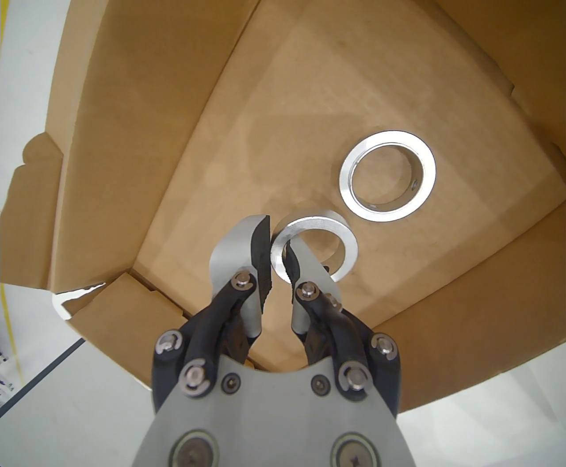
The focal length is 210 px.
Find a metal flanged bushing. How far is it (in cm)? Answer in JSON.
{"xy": [421, 159], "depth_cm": 10.5}
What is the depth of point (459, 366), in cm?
10.5
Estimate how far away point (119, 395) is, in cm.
48.3
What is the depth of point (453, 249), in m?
0.130
